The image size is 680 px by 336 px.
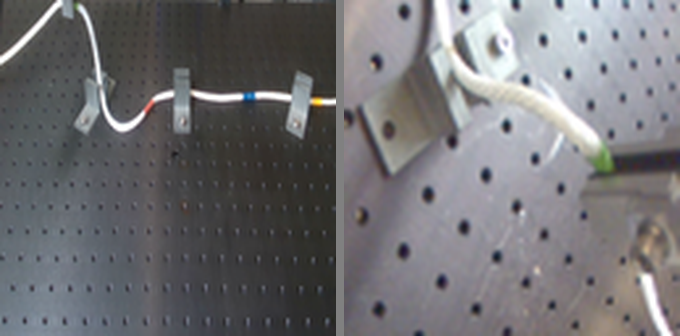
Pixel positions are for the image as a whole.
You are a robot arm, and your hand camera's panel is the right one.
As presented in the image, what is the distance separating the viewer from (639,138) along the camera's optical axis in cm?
30.3

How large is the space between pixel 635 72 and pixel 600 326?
0.472 feet

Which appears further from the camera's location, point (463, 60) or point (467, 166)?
point (467, 166)

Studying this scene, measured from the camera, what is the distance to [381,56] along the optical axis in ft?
0.620

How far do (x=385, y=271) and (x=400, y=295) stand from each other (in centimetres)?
1.2

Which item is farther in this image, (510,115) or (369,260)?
(510,115)

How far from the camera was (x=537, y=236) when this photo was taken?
24.4 centimetres

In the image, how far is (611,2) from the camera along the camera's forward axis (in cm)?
28.5

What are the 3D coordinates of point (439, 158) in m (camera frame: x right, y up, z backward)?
(-0.037, 0.004, -0.207)

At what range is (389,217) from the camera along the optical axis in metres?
0.191

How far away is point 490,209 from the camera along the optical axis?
225 millimetres

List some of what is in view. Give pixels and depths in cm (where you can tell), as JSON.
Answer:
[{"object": "cable", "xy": [533, 103]}, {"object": "fixture", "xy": [424, 95], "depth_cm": 19.1}]

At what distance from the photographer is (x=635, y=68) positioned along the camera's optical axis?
0.991 ft

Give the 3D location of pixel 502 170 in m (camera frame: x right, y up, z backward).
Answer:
(-0.005, -0.001, -0.229)

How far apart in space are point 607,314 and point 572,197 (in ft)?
0.244

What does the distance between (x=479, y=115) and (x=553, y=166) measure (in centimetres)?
5.7

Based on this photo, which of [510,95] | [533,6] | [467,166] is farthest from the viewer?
[533,6]

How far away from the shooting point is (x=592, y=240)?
0.893 feet
